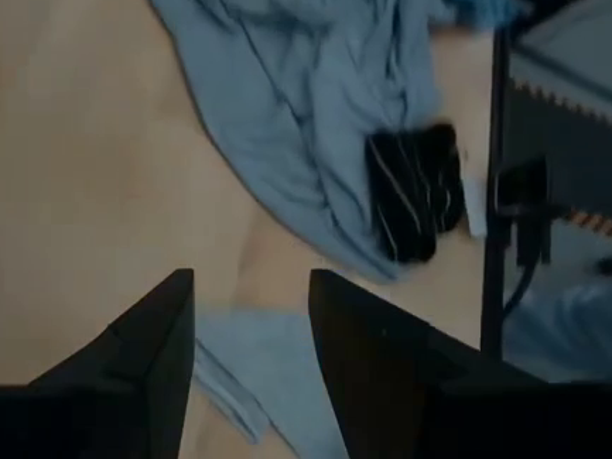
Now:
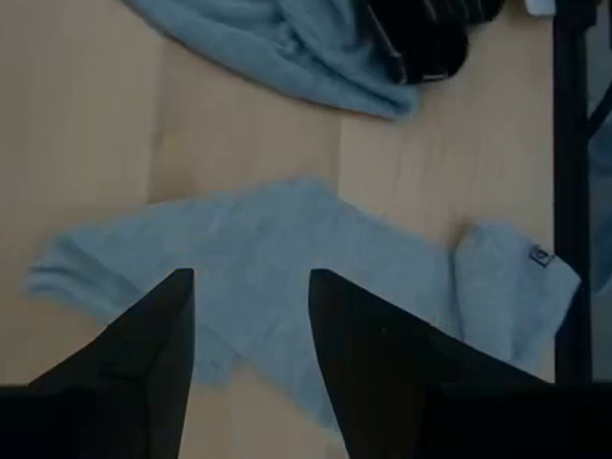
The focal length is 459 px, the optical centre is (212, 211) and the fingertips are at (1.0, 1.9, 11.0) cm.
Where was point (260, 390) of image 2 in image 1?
[282, 451]
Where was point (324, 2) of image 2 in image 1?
[354, 202]
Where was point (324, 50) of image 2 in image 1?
[350, 231]
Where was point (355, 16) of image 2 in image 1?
[372, 215]
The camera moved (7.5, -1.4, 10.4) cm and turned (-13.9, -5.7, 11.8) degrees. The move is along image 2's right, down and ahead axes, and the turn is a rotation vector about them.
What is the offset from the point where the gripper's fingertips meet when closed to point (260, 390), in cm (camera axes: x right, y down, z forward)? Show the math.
Match in image 1: (282, 451)
Lens distortion: small
Without the rotation = (282, 451) rotated by (13.9, 5.7, -11.8) degrees = (355, 305)
Shift in x = 355 - 260 = 95 px
Pixels from centre = 355 - 212 = 143 px
Depth = (focal length × move right - pixels from centre × move ahead) / shift = (459 × 7.5 - 143 × 10.4) / 95 = (3442.5 - 1487.2) / 95 = 1955.3 / 95 = 20.6 cm
Right of the camera = (x - centre x) × depth / focal length = (260 - 212) × 20.6 / 459 = 2.2 cm
Down from the camera = (y - centre y) × depth / focal length = (390 - 211) × 20.6 / 459 = 8.0 cm
Offset = (right, down, depth) - fingertips = (2.2, 8.0, 20.6) - (1.0, 1.9, 11.0) = (1.2, 6.1, 9.6) cm
Between the fingers? no
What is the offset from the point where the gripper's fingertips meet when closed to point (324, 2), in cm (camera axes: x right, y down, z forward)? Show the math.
Match in image 1: (354, 202)
Lens distortion: small
Without the rotation = (354, 202) rotated by (13.9, 5.7, -11.8) degrees = (396, 49)
Shift in x = 396 - 324 = 72 px
Pixels from centre = 396 - 212 = 184 px
Depth = (focal length × move right - pixels from centre × move ahead) / shift = (459 × 7.5 - 184 × 10.4) / 72 = (3442.5 - 1913.6) / 72 = 1528.9 / 72 = 21.2 cm
Right of the camera = (x - centre x) × depth / focal length = (324 - 212) × 21.2 / 459 = 5.2 cm
Down from the camera = (y - centre y) × depth / focal length = (2 - 211) × 21.2 / 459 = -9.7 cm
Offset = (right, down, depth) - fingertips = (5.2, -9.7, 21.2) - (1.0, 1.9, 11.0) = (4.2, -11.6, 10.2) cm
Between the fingers? no
